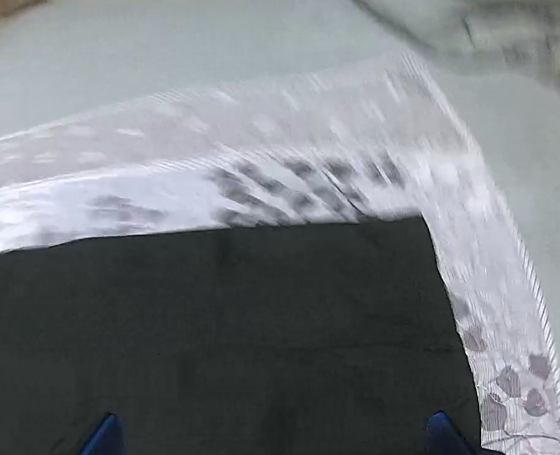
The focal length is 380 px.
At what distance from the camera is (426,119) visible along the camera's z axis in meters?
0.410

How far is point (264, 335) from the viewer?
263mm

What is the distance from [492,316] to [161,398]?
25.7 cm

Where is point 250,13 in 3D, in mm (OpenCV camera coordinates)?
(-59, -457, 704)

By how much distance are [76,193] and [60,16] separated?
3.145 feet

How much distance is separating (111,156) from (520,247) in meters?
0.449

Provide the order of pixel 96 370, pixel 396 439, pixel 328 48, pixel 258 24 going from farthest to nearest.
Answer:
pixel 258 24 > pixel 328 48 > pixel 96 370 > pixel 396 439

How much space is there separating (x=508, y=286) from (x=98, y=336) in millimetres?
340

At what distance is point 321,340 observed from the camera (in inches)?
10.11

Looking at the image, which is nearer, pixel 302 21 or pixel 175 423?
pixel 175 423

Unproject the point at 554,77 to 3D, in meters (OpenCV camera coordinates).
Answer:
(0.500, -0.310, 0.527)

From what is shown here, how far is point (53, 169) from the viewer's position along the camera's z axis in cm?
41.9

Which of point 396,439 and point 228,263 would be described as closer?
point 396,439

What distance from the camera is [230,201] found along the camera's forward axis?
349 millimetres

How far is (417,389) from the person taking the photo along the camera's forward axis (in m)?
0.225

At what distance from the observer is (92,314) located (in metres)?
0.281

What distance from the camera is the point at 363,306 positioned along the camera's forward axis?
270 millimetres

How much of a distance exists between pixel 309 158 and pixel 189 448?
288mm

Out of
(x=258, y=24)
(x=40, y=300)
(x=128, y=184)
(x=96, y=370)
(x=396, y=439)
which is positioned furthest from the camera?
(x=258, y=24)

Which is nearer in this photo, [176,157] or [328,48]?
[176,157]

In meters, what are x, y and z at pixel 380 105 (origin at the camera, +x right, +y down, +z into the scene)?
(0.120, -0.152, 0.434)

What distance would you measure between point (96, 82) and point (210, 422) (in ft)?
1.903

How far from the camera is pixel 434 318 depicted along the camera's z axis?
25.8 cm
